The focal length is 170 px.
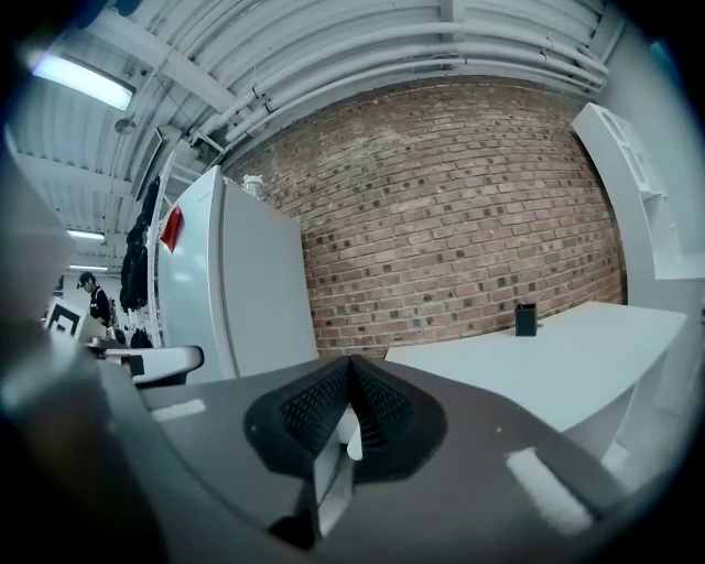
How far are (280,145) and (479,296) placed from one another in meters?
1.756

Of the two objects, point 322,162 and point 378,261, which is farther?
point 322,162

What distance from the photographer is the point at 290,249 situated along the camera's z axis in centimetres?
80.0

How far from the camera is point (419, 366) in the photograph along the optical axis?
56.2cm

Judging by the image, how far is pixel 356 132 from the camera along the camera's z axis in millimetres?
911

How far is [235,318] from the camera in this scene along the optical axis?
43.3cm

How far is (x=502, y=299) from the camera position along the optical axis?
64.3 cm

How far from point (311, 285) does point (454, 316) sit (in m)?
0.787

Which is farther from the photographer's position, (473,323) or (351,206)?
(351,206)

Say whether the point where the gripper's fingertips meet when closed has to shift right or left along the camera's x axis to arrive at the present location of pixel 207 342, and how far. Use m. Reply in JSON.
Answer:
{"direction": "left", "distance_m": 0.390}

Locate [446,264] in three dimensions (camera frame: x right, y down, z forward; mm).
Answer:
(457, -54, 739)

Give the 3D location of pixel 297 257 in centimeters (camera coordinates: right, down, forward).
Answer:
(-28.6, -10.1, 85.7)

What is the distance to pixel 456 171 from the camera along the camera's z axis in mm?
721

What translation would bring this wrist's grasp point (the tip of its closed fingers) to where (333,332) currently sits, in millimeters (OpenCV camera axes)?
(-99, 264, 805)

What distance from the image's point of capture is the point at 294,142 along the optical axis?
3.521ft

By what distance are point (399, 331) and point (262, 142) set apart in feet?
6.301

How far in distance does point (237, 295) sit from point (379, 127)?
123.1 cm

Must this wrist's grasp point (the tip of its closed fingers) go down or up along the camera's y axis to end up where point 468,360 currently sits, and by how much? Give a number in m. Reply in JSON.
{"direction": "down", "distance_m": 0.257}

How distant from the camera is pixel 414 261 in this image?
0.788 m

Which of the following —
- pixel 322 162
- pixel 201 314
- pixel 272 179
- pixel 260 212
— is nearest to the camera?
pixel 201 314

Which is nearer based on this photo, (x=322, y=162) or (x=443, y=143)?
(x=443, y=143)

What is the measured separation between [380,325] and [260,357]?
570 mm

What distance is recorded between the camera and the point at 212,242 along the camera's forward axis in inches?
15.09

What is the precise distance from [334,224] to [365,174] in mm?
347

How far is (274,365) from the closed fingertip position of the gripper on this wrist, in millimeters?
586

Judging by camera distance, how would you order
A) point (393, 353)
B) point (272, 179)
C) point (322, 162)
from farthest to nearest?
point (272, 179), point (322, 162), point (393, 353)

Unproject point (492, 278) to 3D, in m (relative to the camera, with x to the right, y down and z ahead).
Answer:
(0.681, 0.010, 0.663)
